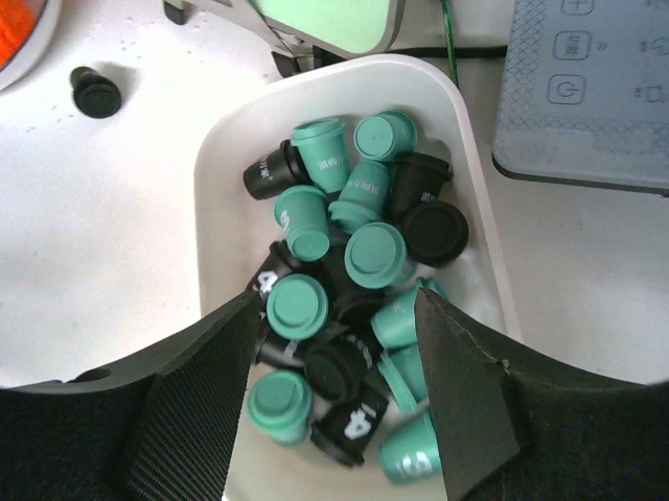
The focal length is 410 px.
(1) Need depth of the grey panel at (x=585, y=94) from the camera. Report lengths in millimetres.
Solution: 209 mm
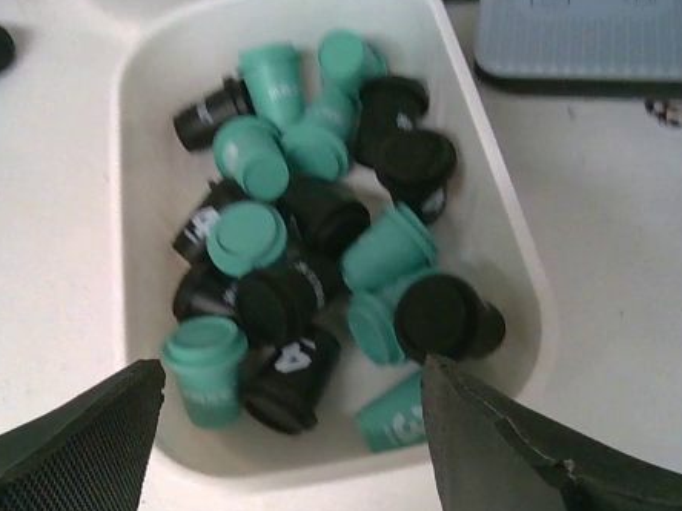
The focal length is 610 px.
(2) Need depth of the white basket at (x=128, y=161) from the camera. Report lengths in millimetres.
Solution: 277 mm
